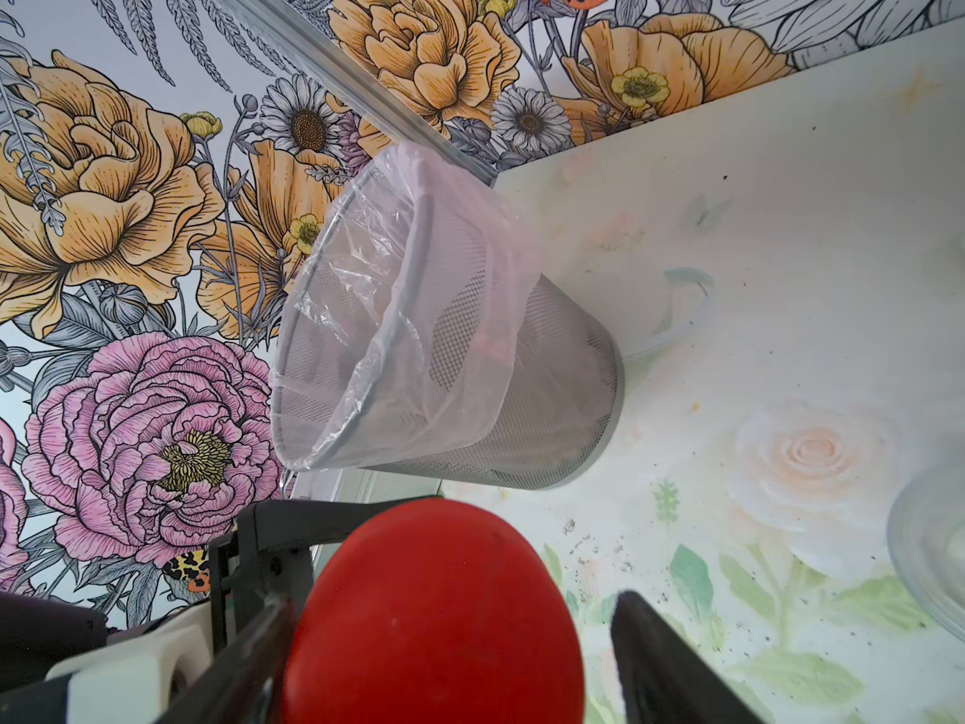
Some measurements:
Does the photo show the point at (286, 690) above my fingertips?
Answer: no
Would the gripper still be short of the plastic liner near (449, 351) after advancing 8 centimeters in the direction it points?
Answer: yes
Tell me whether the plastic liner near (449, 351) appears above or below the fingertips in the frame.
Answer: above
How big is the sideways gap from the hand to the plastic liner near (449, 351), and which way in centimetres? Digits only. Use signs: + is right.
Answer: -0.5
